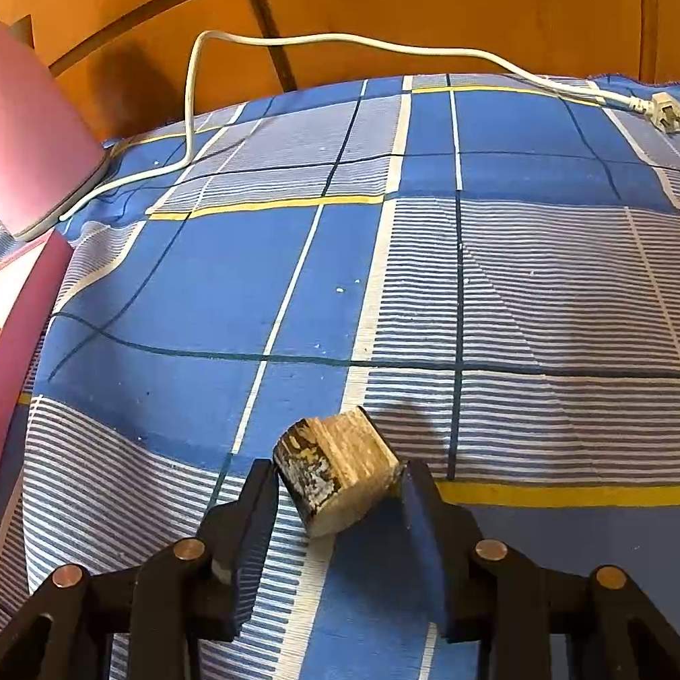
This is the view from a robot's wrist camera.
how wide the cut wooden block is? Measure in meters. Number only. -> 0.029
i need the depth for the blue checked tablecloth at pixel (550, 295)
Measure in meters. Number only. -> 0.152
What depth would a depth sensor at the camera report for the cut wooden block? Measure in meters. Number only. -> 0.102
